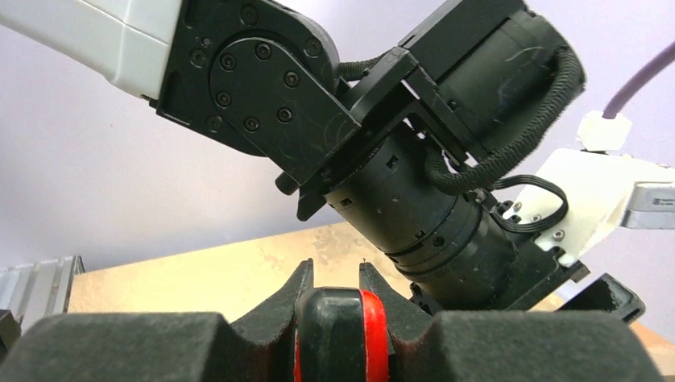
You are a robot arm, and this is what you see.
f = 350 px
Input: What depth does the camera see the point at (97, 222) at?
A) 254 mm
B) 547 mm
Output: B) 547 mm
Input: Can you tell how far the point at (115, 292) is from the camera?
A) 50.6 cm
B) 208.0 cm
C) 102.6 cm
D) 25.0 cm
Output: A) 50.6 cm
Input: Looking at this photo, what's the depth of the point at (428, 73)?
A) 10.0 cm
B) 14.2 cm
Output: B) 14.2 cm
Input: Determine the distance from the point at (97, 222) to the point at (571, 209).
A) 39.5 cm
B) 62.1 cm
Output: B) 62.1 cm
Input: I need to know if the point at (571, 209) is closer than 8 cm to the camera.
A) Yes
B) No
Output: B) No
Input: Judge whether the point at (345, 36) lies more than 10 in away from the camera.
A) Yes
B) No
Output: A) Yes
